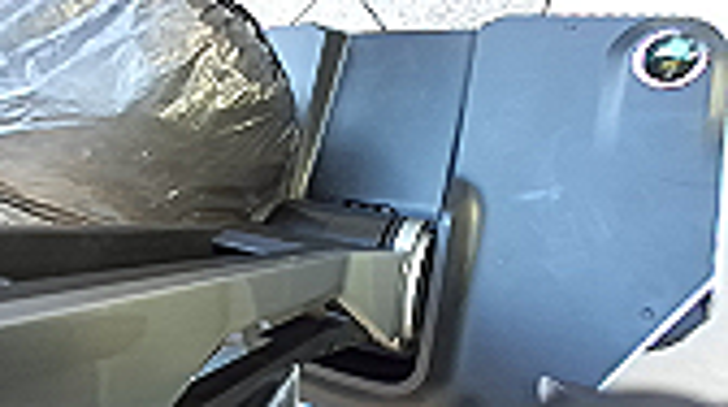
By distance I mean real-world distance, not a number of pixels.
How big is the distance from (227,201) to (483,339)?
0.272 m

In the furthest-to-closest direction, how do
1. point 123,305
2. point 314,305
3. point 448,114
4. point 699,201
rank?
1. point 448,114
2. point 699,201
3. point 314,305
4. point 123,305

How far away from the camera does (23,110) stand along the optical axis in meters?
0.251

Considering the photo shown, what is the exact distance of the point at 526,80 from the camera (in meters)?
0.421

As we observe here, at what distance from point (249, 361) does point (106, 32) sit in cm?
22.7

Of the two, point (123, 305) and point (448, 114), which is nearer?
point (123, 305)

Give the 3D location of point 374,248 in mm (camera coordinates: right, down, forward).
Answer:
(10, 37, 315)

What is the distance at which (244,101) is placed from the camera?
0.302 m

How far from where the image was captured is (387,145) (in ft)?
1.653

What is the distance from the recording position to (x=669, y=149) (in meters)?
0.362

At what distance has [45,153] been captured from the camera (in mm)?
260

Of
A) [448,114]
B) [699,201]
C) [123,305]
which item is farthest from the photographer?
[448,114]

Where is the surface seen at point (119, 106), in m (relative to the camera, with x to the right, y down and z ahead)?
(-0.159, -0.064, 0.255)

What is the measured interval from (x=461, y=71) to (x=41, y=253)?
1.469 feet

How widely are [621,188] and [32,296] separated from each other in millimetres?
431

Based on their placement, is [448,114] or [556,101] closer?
[556,101]

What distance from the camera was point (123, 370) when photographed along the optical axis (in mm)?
126

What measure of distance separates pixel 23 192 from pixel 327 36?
0.417m

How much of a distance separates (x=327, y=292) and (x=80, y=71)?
211 millimetres

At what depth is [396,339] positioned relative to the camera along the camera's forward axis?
13.41 inches

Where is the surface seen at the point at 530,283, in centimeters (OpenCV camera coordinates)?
(16.3, 7.8, 37.9)

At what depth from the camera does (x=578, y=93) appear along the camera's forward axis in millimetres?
397

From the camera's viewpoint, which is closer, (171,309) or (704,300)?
(171,309)
